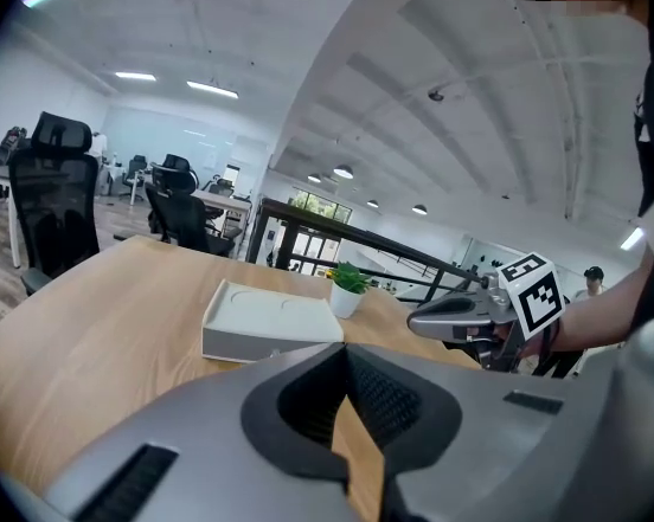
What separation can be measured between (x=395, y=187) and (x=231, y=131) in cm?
565.8

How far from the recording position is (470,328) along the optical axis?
16.8 cm

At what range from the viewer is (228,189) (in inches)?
140.15

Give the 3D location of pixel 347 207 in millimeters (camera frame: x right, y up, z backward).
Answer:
(754, 1992, -6456)

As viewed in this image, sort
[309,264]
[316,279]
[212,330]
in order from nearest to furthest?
[212,330], [316,279], [309,264]

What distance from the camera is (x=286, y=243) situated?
35.96 inches

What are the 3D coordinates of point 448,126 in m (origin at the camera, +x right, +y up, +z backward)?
(2.503, 2.881, -2.718)

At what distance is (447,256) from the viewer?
5.832 m

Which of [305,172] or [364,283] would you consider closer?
[364,283]

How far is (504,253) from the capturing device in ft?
15.490

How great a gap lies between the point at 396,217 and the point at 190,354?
7053 mm

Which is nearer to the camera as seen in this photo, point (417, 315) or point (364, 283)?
point (417, 315)

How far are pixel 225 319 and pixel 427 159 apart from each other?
5750 mm

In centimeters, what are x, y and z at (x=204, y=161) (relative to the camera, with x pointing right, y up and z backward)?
(-320.3, 251.9, -382.9)

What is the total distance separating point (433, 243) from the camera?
603.5cm

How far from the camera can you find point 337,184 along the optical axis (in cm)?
626.1

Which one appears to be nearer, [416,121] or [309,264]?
[309,264]

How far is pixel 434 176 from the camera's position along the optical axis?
191.10 inches

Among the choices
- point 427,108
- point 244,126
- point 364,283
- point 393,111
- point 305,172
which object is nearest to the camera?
point 364,283

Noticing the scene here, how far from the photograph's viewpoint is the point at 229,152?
405.6 centimetres

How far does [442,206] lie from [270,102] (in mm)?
6457

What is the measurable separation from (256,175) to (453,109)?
5.069 meters

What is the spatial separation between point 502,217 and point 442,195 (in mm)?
2278
